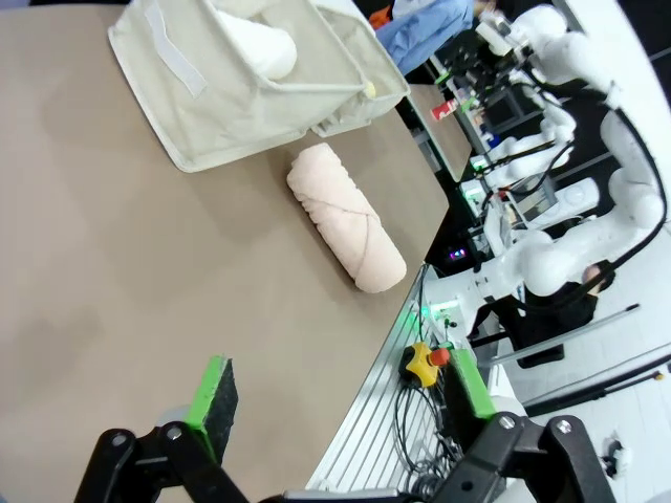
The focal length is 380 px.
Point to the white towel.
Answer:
[257, 43]

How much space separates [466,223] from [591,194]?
213.7 centimetres

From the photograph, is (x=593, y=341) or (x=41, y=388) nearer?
(x=41, y=388)

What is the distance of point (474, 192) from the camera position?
6.605 feet

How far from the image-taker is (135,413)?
9.51 inches

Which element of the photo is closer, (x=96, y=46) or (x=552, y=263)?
(x=96, y=46)

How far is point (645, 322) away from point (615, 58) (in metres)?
2.65

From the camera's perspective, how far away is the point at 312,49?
52.8cm

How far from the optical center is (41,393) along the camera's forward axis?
0.19 metres

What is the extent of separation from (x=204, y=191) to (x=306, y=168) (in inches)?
5.45

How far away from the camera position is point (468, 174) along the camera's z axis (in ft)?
7.02

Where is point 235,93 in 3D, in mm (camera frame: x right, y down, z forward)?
(-89, -145, 309)

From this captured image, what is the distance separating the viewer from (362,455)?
0.62 m

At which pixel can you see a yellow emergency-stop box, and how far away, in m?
[425, 362], 0.814 m

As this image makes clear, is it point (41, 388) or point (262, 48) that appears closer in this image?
point (41, 388)

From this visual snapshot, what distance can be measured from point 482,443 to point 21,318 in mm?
279

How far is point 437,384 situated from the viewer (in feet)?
2.92

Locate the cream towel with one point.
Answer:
(346,215)

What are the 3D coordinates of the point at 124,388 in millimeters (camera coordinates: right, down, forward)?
(-158, 98, 243)

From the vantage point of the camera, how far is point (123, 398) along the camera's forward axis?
23.9 centimetres
